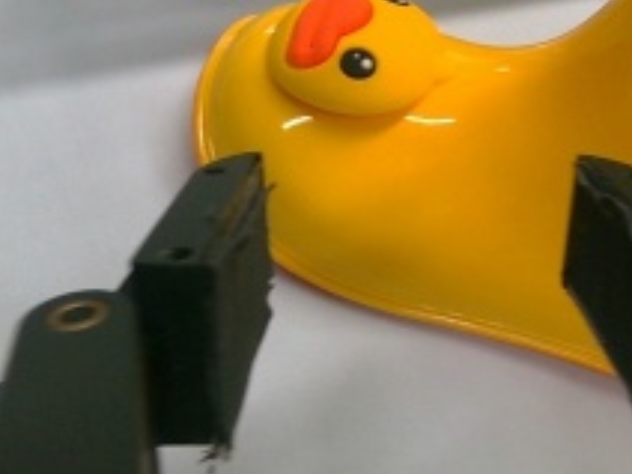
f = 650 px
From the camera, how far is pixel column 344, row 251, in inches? About 6.8 inches.
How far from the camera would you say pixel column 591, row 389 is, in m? It's roughly 0.187 meters from the lens.
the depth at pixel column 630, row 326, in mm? Close to 87 millimeters.
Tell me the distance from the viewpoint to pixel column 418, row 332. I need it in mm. It's 182 millimeters away.
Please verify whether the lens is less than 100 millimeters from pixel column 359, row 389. nope
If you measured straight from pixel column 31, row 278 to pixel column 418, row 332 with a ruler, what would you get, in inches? Roughly 4.0 inches.
